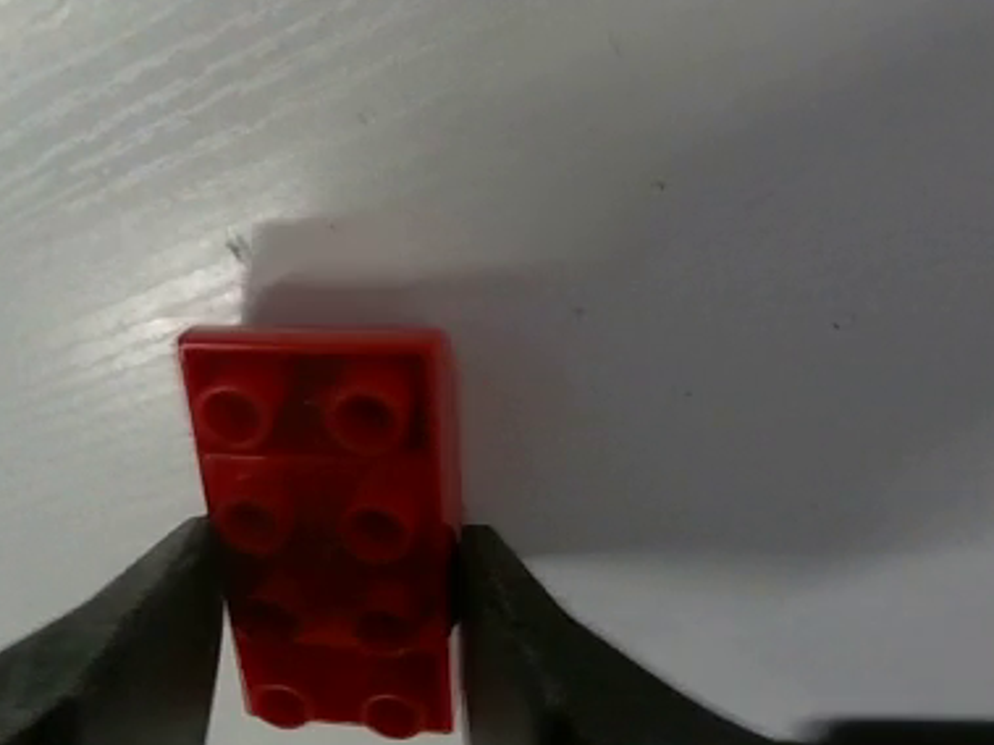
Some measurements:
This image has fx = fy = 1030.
<question>Would a 2 centimeters gap between the fingers be too small for the red lego seen at (323, 428)?</question>
<answer>yes</answer>
<question>For horizontal centring in the photo, must the red lego seen at (323, 428) travel left or right?</question>
<answer>right</answer>
